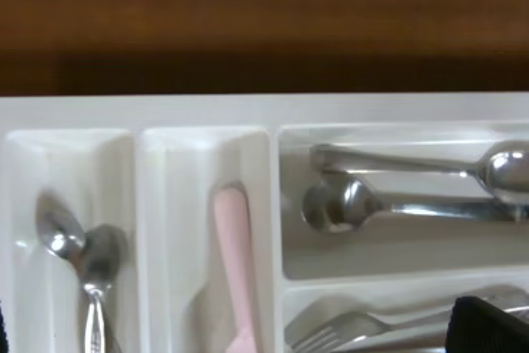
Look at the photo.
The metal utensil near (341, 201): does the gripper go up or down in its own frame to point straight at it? Down
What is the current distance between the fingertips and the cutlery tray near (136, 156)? 20.6cm
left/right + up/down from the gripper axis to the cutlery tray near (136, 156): 5.7cm left; 5.5cm down
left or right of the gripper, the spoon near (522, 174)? Right
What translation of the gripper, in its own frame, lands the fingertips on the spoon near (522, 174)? 21.6cm right; 8.9cm down; 23.3cm forward
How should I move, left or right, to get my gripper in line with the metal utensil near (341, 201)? Right
